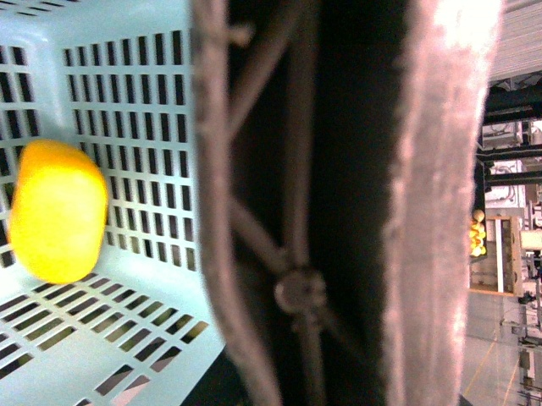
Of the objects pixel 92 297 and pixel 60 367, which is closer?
pixel 60 367

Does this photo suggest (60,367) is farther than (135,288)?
No

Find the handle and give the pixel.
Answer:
(340, 203)

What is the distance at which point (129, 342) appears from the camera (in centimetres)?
23.5

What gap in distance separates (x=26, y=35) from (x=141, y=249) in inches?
7.32

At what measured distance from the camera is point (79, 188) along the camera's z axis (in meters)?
0.252

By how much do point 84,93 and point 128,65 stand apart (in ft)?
0.163

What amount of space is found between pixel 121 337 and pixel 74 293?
7.5cm

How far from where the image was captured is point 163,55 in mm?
236

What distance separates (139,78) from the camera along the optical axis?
0.246m

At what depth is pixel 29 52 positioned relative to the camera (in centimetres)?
25.6

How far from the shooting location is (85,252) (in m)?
0.266

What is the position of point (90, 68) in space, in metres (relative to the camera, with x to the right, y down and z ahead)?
(-0.140, -0.108, 0.259)

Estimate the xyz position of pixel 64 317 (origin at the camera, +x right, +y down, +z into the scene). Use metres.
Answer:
(-0.157, 0.084, 0.254)

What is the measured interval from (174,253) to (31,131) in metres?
0.146

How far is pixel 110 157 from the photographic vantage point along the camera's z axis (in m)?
0.283

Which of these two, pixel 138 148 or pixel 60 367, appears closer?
pixel 60 367

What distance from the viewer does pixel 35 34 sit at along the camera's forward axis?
252 mm
